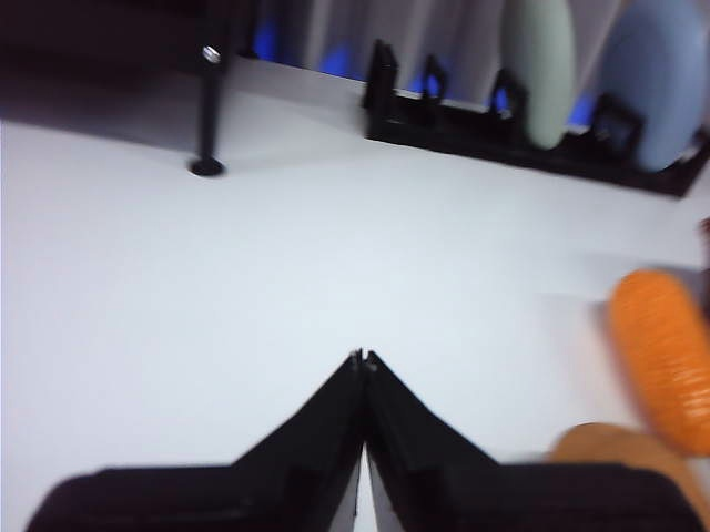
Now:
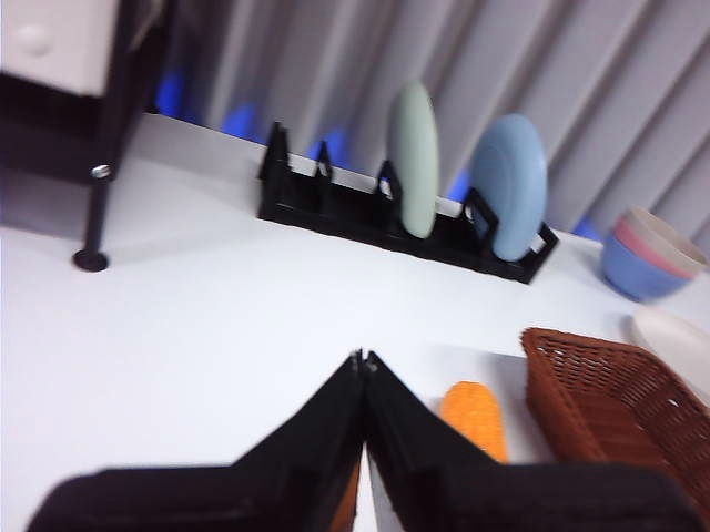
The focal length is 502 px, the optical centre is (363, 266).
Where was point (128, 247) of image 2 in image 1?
[241, 159]
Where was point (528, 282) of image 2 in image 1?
[683, 194]
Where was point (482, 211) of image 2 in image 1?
[621, 114]
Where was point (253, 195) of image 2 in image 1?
[359, 120]
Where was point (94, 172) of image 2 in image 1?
[205, 52]
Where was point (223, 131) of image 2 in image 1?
[321, 71]
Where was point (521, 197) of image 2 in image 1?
[674, 83]
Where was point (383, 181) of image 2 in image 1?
[499, 93]
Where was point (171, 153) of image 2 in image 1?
[273, 87]
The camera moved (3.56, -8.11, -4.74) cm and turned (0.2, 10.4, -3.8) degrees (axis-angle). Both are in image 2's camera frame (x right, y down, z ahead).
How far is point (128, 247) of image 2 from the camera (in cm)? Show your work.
Match in image 1: (241, 159)
Lens distortion: small
Corrected for the turn = (241, 159) rotated by (-0.2, -10.4, 3.8) degrees = (147, 143)
Shift in y = 143 - 247 = -104 px
Pixels from centre = 143 - 266 = -123 px
Depth = (focal length · move down - pixels from centre · move ahead) / shift = (502 · (-8.11) - (-123) · (-4.74)) / (-104) = (-4071.22 - 583.02) / (-104) = -4654.24 / (-104) = 44.8 cm
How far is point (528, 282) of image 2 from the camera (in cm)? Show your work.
Match in image 1: (683, 194)
Lens distortion: small
Corrected for the turn = (683, 194) rotated by (-0.2, -10.4, 3.8) degrees = (570, 219)
Shift in y = 219 - 282 = -63 px
Pixels from centre = 219 - 266 = -47 px
Depth = (focal length · move down - pixels from centre · move ahead) / shift = (502 · (-8.11) - (-47) · (-4.74)) / (-63) = (-4071.22 - 222.78) / (-63) = -4294 / (-63) = 68.2 cm
